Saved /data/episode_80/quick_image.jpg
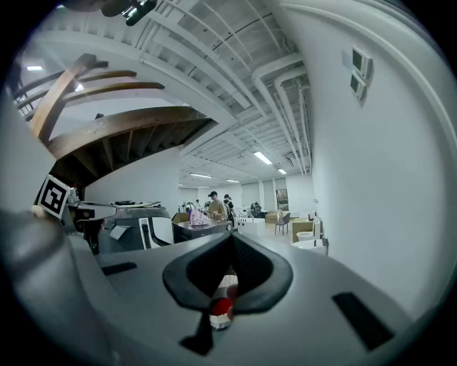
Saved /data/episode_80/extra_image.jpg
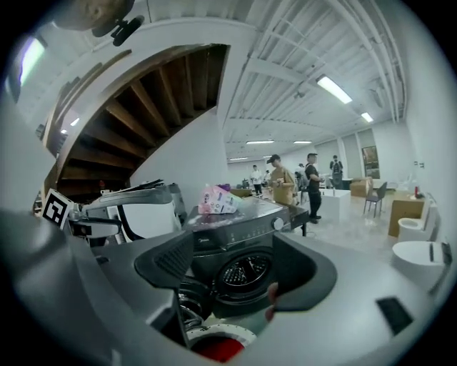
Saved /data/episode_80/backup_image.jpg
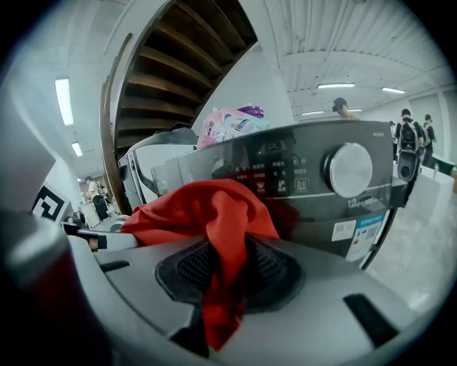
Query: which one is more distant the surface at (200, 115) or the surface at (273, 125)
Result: The surface at (200, 115) is the farther one.
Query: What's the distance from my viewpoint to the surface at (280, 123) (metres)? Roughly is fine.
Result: The depth is 1.4 m.
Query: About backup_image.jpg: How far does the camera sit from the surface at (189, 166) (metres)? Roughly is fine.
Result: That's 0.2 m.
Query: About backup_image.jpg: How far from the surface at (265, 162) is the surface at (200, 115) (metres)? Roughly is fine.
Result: approx 1.9 m
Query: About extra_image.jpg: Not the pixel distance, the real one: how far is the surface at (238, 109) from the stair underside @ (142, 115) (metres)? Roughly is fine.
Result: Best guess: 2.0 m.
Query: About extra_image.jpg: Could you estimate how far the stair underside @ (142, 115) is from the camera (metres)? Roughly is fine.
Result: It's about 0.9 m away.
